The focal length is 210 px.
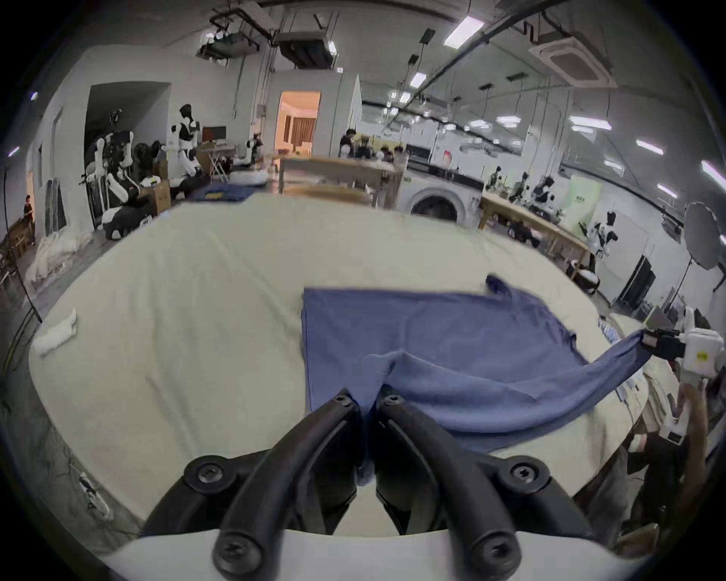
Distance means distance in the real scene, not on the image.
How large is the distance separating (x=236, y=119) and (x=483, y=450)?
21.691 ft

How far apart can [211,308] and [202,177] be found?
355.6 cm

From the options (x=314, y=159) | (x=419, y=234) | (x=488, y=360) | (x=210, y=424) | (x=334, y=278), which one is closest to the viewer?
(x=210, y=424)

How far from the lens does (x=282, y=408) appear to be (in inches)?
8.33

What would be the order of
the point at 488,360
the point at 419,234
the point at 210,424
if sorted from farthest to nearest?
the point at 419,234, the point at 488,360, the point at 210,424

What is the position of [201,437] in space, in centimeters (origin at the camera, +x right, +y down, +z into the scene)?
(-17.6, 16.0, 15.4)

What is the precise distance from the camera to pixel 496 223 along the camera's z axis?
4304 mm

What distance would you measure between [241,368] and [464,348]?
13.44 inches

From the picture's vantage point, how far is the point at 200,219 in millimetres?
556

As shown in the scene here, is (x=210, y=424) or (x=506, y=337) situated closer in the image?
(x=210, y=424)

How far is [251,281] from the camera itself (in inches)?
14.66

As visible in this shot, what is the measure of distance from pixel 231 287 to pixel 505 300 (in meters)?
0.600

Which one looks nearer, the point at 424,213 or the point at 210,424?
the point at 210,424

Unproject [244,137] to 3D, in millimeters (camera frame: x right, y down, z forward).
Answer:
(-3016, -3914, 3997)

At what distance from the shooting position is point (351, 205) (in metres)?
0.928

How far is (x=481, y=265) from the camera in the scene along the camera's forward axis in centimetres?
63.9

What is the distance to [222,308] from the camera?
0.304 metres

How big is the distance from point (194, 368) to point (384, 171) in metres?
1.490

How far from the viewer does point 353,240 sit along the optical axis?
0.594m

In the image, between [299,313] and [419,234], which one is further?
[419,234]

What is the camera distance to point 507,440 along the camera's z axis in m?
0.174

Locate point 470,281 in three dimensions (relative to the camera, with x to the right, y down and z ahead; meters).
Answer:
(0.287, -0.026, 0.532)

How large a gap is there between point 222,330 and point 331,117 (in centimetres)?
641.3
